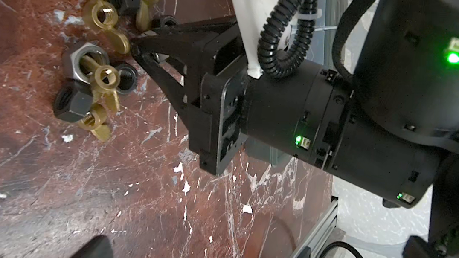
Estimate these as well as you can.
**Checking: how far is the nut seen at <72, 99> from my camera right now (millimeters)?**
168 millimeters.

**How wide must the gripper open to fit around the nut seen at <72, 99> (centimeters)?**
2.4 centimeters.

